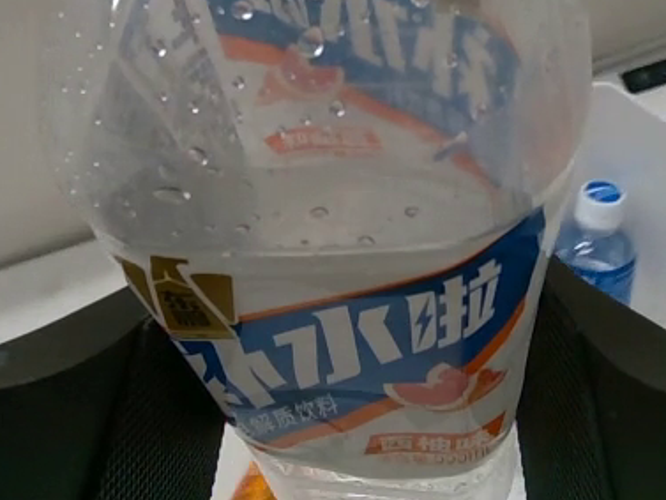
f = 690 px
<question>check: width of the white cap at x=599, y=211 < 2.5 inches? Write 1 for yes and 0 for no.</question>
<answer>1</answer>
